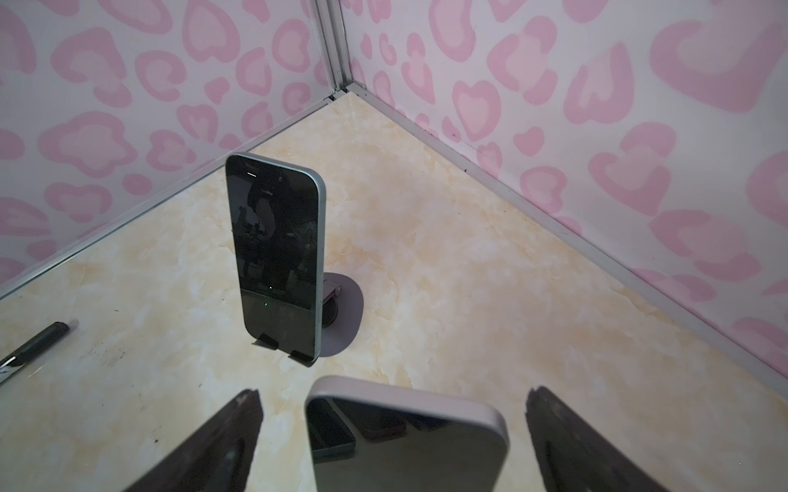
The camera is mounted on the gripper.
**Question:** Up or down, in the image from the gripper's camera, to point the fingers at the phone near [409, 443]? Tell me briefly.
**Answer:** Down from the camera's view.

